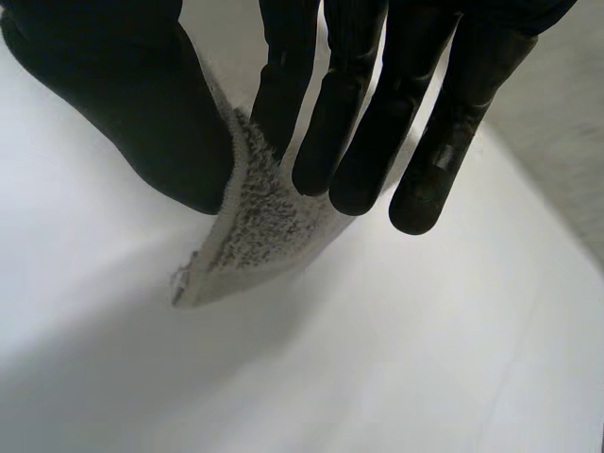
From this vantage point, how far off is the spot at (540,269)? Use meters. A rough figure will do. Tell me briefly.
The spot at (540,269) is at a depth of 0.49 m.
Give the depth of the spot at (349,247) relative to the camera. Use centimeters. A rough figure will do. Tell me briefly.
The depth of the spot at (349,247) is 36 cm.
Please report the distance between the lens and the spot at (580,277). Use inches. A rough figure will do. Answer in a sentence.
Relative to the camera, the spot at (580,277) sits at a depth of 21 in.
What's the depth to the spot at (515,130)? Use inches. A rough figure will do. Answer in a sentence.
The range from the camera to the spot at (515,130) is 24 in.
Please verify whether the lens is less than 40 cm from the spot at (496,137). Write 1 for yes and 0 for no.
0
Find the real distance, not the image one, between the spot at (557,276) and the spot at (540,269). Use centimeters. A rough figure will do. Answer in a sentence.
A straight line from the spot at (557,276) to the spot at (540,269) would be 4 cm long.
